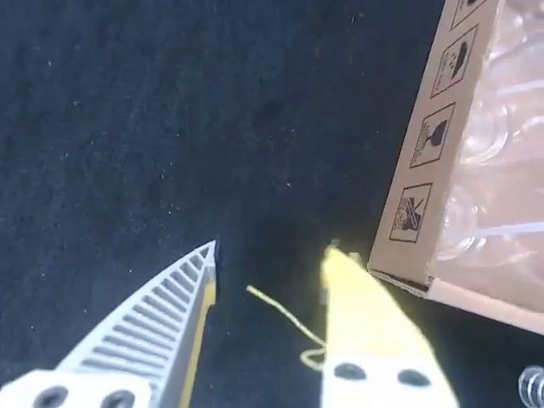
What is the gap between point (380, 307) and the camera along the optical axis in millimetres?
100

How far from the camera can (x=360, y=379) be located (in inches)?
3.02

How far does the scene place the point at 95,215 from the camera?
160mm

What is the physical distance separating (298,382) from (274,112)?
11.8 centimetres

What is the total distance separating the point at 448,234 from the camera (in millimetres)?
176

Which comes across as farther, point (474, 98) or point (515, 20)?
point (515, 20)

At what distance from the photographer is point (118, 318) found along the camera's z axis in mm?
92

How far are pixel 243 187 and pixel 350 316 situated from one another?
0.09 metres

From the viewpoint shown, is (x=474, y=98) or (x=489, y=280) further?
(x=489, y=280)

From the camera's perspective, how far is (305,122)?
0.567ft

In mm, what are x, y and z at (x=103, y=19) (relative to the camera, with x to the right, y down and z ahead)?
(-67, -76, 165)

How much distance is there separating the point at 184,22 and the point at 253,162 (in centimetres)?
6.8

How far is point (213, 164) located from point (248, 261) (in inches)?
1.75

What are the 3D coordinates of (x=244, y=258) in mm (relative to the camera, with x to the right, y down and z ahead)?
(-8, 26, 167)

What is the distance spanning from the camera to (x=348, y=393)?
72 mm

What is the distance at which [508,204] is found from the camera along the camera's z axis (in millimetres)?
182

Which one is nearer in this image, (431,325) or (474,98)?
(474,98)

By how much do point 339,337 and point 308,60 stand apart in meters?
0.13

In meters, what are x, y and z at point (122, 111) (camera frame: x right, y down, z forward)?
(-0.059, -0.037, 0.164)

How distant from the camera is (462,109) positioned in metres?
0.14

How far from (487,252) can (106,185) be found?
172mm
